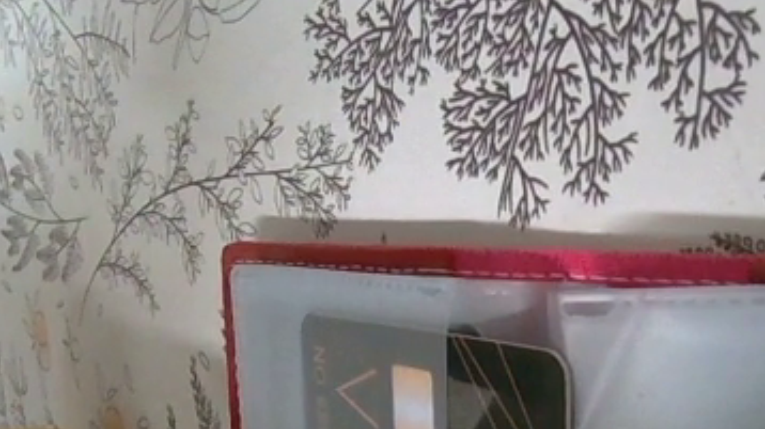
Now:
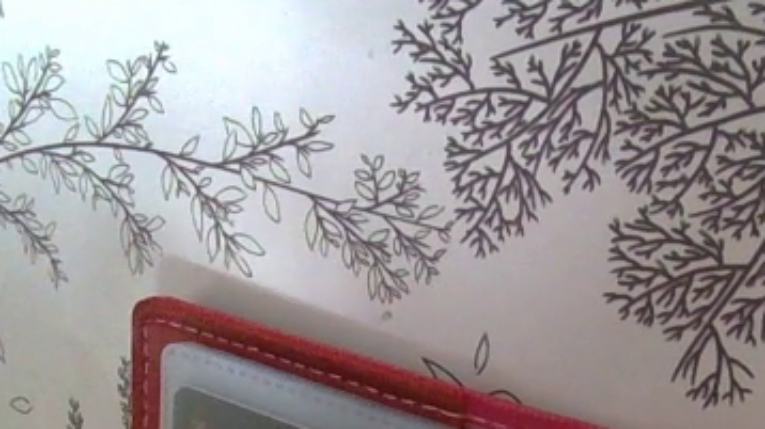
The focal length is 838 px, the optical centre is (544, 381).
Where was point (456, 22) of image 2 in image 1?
out of view
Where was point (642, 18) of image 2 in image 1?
out of view
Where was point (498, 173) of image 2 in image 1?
[372, 99]
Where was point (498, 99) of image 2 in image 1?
[364, 42]
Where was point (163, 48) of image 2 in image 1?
[191, 103]
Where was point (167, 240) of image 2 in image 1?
[206, 247]
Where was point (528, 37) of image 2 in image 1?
out of view
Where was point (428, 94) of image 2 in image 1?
[327, 60]
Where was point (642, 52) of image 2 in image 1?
out of view
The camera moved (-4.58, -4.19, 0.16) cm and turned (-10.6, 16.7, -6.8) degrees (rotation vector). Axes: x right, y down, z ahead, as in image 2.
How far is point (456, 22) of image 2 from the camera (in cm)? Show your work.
Match in image 1: out of view, so can't triangulate
Depth by eye ≈ 9.8 cm
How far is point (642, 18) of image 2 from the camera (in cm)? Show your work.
Match in image 1: out of view, so can't triangulate
Depth by eye ≈ 8.7 cm
